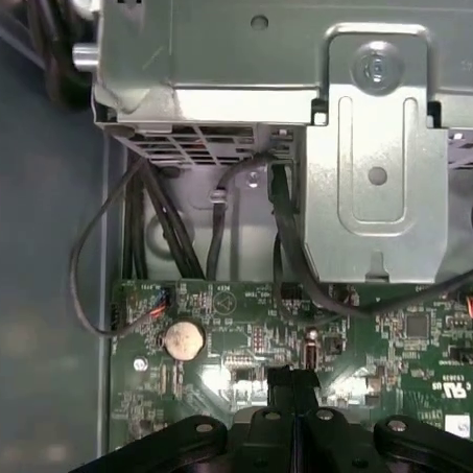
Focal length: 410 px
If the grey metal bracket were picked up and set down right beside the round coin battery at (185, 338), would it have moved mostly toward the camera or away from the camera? away from the camera
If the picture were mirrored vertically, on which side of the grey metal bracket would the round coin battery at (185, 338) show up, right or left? left
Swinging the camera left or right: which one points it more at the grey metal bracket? right
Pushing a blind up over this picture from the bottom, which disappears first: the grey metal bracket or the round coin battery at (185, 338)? the round coin battery
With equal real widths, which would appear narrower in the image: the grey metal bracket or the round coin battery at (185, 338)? the round coin battery
